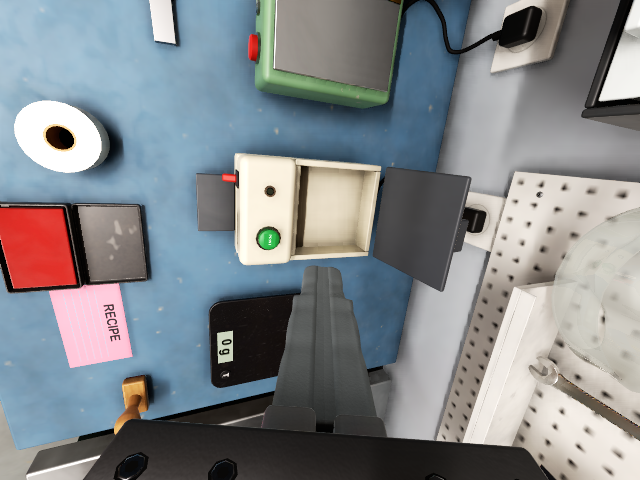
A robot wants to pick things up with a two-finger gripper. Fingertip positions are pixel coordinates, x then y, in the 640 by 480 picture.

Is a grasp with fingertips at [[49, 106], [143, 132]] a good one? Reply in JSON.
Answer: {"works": false, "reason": "finger_hits_object"}

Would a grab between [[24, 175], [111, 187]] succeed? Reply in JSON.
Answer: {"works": false, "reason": "slips"}

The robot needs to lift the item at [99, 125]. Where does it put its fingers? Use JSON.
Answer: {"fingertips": [[58, 94], [79, 178]]}

